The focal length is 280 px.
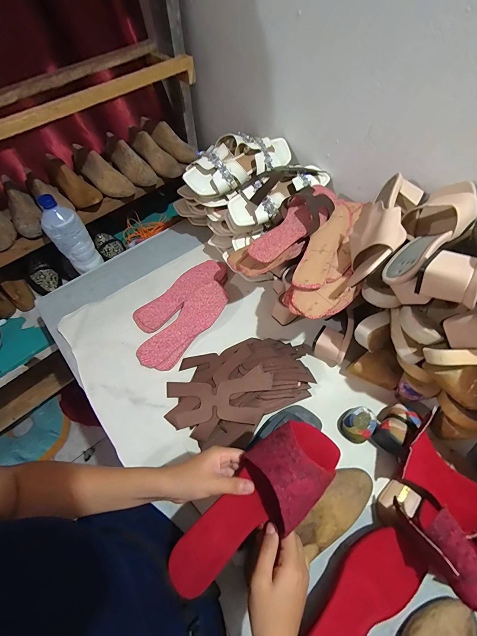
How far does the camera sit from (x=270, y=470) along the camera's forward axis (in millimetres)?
331

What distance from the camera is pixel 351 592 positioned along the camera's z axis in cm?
37.4

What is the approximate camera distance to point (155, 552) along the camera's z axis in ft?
1.159

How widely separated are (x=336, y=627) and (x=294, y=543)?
0.155 metres

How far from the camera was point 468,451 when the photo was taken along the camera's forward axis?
0.503 m

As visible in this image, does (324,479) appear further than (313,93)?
No

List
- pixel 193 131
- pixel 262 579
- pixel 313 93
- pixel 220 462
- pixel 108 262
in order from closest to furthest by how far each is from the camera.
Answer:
pixel 262 579
pixel 220 462
pixel 313 93
pixel 108 262
pixel 193 131

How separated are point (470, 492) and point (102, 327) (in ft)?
2.450

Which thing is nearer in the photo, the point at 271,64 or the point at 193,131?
the point at 271,64

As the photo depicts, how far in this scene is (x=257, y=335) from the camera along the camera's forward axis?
634 millimetres

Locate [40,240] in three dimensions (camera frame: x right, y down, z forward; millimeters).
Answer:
(-519, -204, 741)

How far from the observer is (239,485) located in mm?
353

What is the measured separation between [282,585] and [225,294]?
509 millimetres

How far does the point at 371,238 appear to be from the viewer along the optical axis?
1.396ft

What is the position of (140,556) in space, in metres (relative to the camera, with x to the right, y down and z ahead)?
(-0.116, 0.282, 0.334)

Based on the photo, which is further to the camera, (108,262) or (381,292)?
(108,262)

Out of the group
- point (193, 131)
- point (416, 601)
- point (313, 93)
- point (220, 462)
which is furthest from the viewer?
point (193, 131)

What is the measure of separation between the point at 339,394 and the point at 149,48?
1012 millimetres

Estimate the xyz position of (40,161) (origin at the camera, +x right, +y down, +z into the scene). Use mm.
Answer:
(-637, -506, 908)

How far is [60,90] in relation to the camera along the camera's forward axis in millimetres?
693

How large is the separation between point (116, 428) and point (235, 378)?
0.248 meters

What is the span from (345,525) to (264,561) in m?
0.184

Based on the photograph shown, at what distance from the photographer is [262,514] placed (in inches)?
13.30
